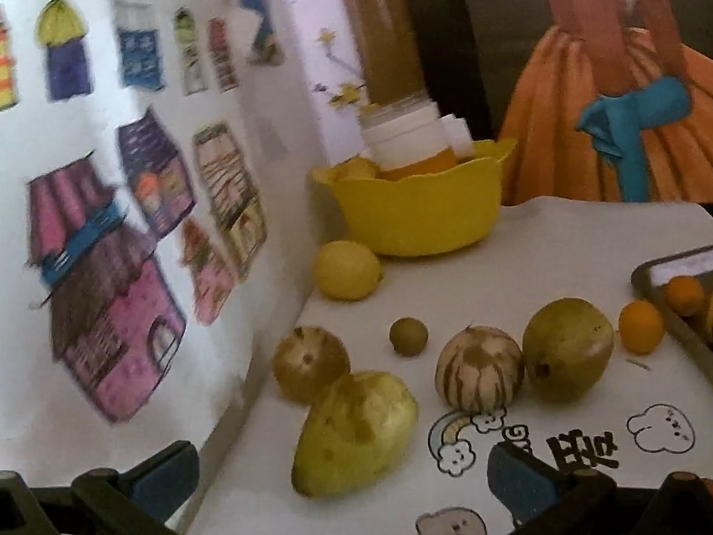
Which word should not go in the gap of 'in real life, the lemon is ___ than the small round green fruit at (408,335)', bigger or smaller?
Options: bigger | smaller
smaller

Excluding the object nearer the right edge of the view, which one remains, the small orange at (641,326) or the striped melon?
Options: the striped melon | the small orange
the striped melon

Imagine arms parked at each side of the frame. Which arm, left or right, would need to stretch less to reach the striped melon?
Options: left | right
right

Sweeping your eyes across the image from right to left, which do you reach first, the small round green fruit at (408,335) or the large green pear-like fruit at (568,349)?
Options: the small round green fruit | the large green pear-like fruit
the large green pear-like fruit

Lit by the same flash from equal distance, which of the small round green fruit at (408,335) or the lemon would block less of the light?
Options: the lemon | the small round green fruit
the small round green fruit

From the camera's spot, on which side of the yellow-green mango should I tell someone to look for the large green pear-like fruit at (568,349), left or right?
Options: left | right
right

